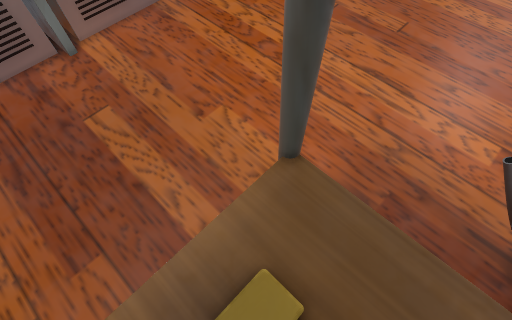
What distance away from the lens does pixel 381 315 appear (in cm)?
38.4

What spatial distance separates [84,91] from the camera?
3.199ft

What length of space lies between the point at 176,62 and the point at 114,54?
22.9 cm

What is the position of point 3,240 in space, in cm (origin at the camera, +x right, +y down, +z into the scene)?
(-59.6, 19.0, 72.1)

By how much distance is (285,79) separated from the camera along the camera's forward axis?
14.53 inches

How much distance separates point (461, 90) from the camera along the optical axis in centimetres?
94.8

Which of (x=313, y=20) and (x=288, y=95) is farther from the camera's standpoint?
(x=288, y=95)

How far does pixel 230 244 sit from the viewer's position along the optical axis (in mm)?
435

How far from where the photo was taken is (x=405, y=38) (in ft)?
3.560

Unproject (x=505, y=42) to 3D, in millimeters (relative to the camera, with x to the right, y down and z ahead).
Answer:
(870, -410, 1064)

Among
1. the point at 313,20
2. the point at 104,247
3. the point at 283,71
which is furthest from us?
the point at 104,247

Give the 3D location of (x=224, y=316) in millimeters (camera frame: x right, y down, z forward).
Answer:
(-37, 184, 359)

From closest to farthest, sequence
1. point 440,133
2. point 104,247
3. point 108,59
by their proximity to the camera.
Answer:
point 104,247 < point 440,133 < point 108,59

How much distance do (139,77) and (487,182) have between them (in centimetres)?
105.2

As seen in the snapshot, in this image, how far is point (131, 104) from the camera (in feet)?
3.090

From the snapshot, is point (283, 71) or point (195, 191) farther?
point (195, 191)

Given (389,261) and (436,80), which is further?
(436,80)

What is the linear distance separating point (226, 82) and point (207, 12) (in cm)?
39.5

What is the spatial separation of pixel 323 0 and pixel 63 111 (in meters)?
0.923

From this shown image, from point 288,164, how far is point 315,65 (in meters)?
0.197

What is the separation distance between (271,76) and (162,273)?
74.2 cm

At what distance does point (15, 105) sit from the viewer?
948 mm

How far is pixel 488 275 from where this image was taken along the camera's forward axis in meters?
0.661
